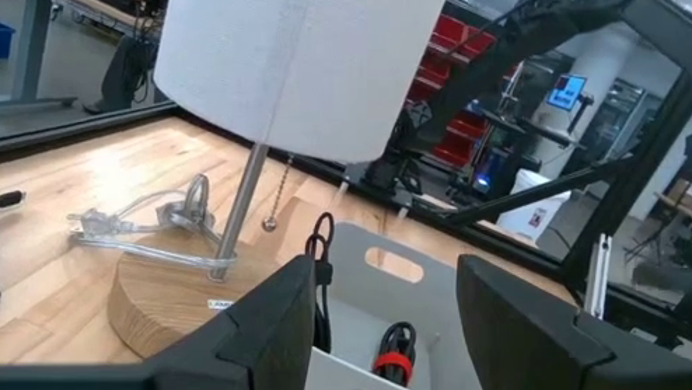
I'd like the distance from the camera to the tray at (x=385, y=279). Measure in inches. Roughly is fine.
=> 18 in
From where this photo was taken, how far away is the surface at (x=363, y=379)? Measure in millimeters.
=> 247 mm
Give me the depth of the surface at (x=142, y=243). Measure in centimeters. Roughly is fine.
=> 35 cm
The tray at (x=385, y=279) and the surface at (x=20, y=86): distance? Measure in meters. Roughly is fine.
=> 3.01 m
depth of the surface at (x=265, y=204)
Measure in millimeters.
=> 619 mm
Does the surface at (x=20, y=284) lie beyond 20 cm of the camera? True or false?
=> True
